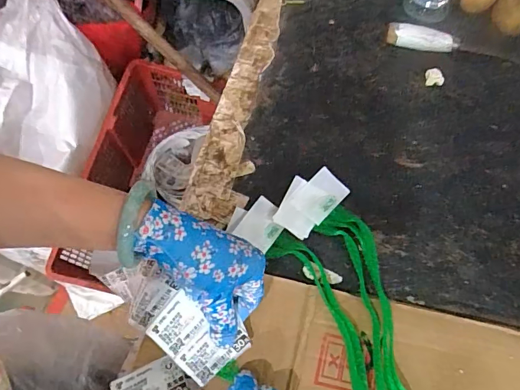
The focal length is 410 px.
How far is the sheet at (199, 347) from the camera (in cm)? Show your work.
Opposite edges: (172, 296), (235, 360)
Physical span: about 7.9 cm
Span in the image = sqrt((235 - 172)^2 + (360 - 296)^2) = 90 px
Depth = focal length * physical span / span in the image = 410 * 7.9 / 90 = 36.0 cm
